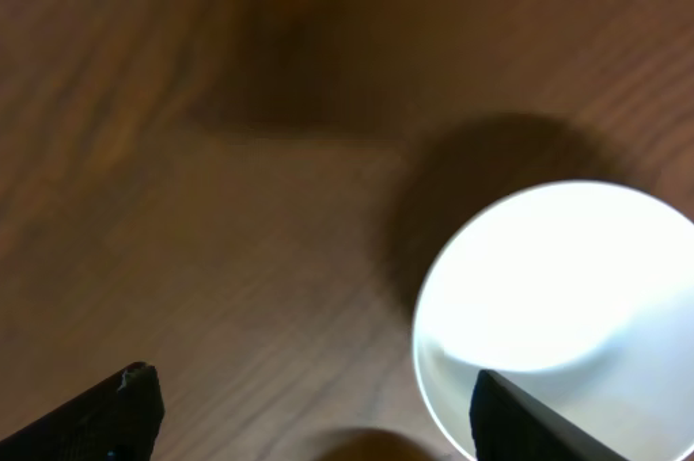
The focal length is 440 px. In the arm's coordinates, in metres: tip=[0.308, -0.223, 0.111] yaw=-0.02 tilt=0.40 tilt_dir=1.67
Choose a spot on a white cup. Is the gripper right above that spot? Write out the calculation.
White cup: at (580, 296)
Going straight down, the gripper lands at: (323, 306)
Error right in the image ≈ 0.121 m
Error up in the image ≈ 0.006 m
Image right, in the arm's axes = (cos(yaw), sin(yaw)) = (cos(-0.02), sin(-0.02)) = (1.000, -0.020)
Image up, in the arm's axes = (-sin(yaw), cos(yaw)) = (0.020, 1.000)
Move = error right × image right + error up × image up = 0.121 × (1.000, -0.020) + 0.006 × (0.020, 1.000) = (0.121, 0.004) m
New position = tip + move = (0.308, -0.223) + (0.121, 0.004) = (0.429, -0.219) m
Distance to move = √(0.121² + 0.004²) = 0.121 m
Lined up (within 0.02 m)? 0.121 ≥ 0.02, so no
